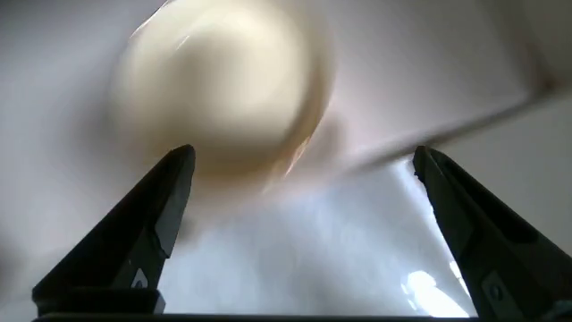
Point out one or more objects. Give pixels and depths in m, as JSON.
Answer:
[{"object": "small bowl", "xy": [223, 84], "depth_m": 0.218}]

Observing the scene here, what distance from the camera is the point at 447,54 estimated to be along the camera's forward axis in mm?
192

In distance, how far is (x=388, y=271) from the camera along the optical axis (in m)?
0.56

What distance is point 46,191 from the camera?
229 millimetres

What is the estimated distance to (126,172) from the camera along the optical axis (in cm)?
22.2

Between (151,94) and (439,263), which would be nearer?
(151,94)

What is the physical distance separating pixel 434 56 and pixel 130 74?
0.22 metres

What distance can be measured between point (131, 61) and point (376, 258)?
52.4 cm

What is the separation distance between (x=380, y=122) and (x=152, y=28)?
7.48 inches

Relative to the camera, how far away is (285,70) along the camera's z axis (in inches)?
8.35

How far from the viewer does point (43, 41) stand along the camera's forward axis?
24.6 cm

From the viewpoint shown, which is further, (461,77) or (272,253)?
(272,253)

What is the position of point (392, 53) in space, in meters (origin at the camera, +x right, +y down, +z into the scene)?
(0.074, -0.073, 0.199)

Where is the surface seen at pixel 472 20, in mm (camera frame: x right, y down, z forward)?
(125, -93, 191)

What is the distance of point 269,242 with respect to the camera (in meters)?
0.60

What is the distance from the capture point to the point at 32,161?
0.764 feet

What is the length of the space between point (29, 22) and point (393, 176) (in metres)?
0.56
